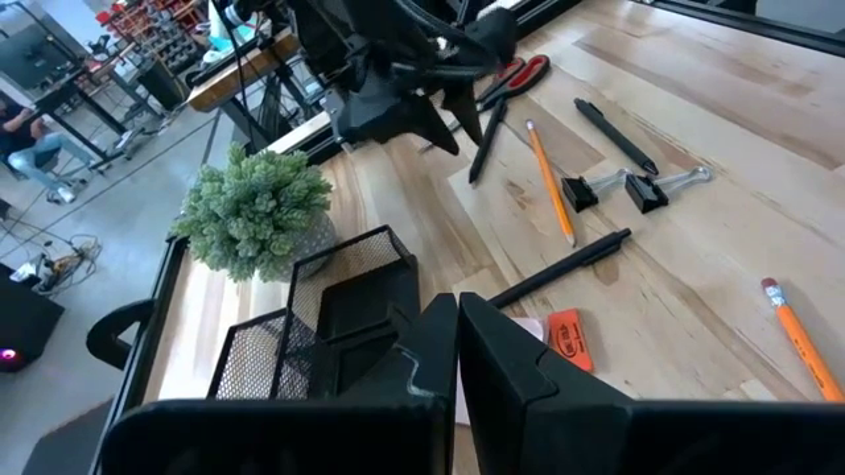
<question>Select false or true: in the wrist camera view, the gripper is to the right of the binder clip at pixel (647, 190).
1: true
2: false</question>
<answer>2</answer>
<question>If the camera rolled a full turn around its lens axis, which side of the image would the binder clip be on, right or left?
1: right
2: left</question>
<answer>1</answer>
